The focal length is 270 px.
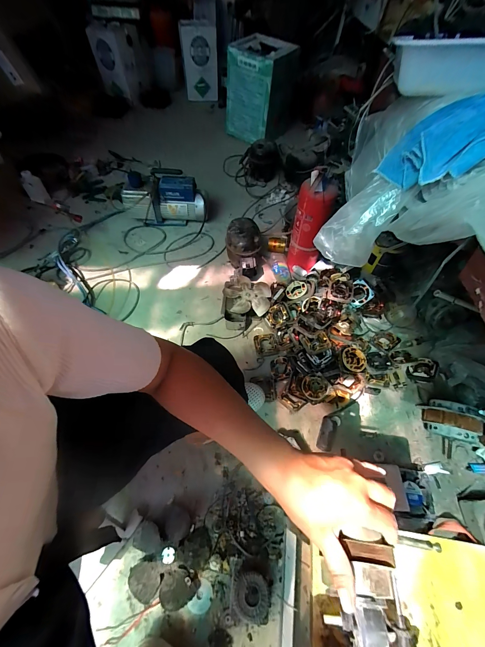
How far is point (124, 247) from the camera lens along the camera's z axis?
1.23 metres

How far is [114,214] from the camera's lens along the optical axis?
4.134ft

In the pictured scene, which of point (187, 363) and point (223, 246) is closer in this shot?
point (187, 363)

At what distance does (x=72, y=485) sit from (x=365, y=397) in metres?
0.81

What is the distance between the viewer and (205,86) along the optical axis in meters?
1.87

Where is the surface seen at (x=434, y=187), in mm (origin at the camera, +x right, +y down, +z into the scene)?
(324, -229, 456)

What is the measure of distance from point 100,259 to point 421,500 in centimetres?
142.7

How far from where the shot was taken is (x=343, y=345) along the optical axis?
2.909 ft

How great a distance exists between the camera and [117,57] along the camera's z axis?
183.2 centimetres

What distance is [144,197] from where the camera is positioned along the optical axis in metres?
1.17

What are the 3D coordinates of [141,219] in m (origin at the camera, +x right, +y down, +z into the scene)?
(-0.482, -0.494, 1.291)

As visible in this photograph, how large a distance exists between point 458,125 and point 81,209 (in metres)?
1.49

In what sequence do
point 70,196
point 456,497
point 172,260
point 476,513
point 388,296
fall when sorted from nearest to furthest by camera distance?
point 476,513, point 456,497, point 388,296, point 172,260, point 70,196

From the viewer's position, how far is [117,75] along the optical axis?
1642 millimetres

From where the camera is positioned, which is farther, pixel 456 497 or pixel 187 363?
pixel 456 497

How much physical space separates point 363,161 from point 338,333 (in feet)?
1.59

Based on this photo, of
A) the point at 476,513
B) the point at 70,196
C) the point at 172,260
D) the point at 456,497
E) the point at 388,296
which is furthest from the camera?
the point at 70,196

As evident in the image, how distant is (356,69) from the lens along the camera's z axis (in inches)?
66.28

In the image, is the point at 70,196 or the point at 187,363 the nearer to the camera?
the point at 187,363

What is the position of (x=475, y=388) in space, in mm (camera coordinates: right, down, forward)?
(740, 206, 860)

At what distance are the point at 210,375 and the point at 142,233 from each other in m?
1.13

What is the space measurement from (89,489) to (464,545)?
536mm

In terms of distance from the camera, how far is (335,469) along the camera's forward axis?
0.947ft
